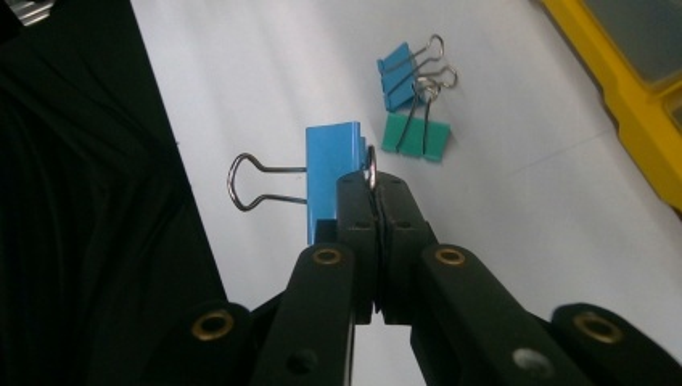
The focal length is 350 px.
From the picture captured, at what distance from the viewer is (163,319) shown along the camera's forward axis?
29.9 centimetres

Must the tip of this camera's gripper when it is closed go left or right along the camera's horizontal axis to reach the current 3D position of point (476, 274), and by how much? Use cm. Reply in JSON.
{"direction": "right", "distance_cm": 1.8}

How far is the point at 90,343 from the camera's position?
28.9 centimetres

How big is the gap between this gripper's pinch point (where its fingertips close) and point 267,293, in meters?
0.152

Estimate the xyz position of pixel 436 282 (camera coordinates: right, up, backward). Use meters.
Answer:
(0.019, -0.017, -0.067)

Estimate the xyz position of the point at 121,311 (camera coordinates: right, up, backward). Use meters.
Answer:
(-0.188, -0.102, -0.297)

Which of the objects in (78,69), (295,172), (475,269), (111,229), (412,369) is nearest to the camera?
(475,269)

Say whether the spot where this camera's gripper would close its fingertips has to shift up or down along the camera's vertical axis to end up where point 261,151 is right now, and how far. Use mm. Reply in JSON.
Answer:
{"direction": "up", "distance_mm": 37}

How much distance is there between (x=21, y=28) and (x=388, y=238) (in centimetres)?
51.4

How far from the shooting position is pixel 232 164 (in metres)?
0.256

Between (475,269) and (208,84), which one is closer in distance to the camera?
(475,269)

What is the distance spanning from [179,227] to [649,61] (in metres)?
0.375

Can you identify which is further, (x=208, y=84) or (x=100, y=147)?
(x=100, y=147)

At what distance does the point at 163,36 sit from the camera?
0.288m

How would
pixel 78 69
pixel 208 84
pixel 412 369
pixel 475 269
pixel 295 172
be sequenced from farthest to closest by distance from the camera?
pixel 78 69 → pixel 208 84 → pixel 295 172 → pixel 412 369 → pixel 475 269

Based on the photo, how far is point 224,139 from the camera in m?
0.264

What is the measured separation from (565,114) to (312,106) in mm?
180

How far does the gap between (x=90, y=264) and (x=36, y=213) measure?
5.8 cm

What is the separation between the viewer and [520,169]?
0.240m

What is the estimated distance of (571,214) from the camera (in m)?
0.230

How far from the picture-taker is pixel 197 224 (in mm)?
329

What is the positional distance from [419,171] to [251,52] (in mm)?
162

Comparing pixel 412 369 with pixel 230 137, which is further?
pixel 230 137

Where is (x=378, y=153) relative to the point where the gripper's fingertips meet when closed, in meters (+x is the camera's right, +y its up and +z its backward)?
(0.019, 0.035, -0.139)

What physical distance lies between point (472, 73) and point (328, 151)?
179mm

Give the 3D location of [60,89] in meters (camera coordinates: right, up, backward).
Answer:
(-0.271, 0.100, -0.336)

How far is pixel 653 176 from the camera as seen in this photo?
8.71 inches
